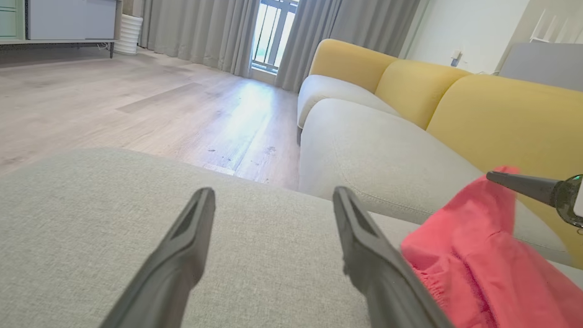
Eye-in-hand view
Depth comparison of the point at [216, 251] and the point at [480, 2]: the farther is the point at [480, 2].
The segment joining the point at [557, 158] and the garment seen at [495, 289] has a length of 82 centimeters.
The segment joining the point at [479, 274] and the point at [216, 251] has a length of 23 centimeters.
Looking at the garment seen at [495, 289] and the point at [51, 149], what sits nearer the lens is the garment seen at [495, 289].
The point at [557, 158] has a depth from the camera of 85 centimeters.
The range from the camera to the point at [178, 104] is 192 centimeters.
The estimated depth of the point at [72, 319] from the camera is 18 centimeters.
